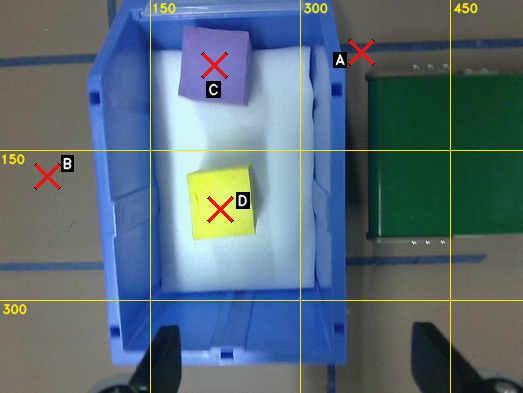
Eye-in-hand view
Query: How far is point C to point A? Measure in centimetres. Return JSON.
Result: {"estimate_cm": 16.9}
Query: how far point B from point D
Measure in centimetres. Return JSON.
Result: {"estimate_cm": 24.1}
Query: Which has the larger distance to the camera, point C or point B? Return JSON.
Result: {"estimate": "point B"}
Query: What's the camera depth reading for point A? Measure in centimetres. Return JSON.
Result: {"estimate_cm": 41.7}
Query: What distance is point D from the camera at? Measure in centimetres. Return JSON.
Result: {"estimate_cm": 35.4}
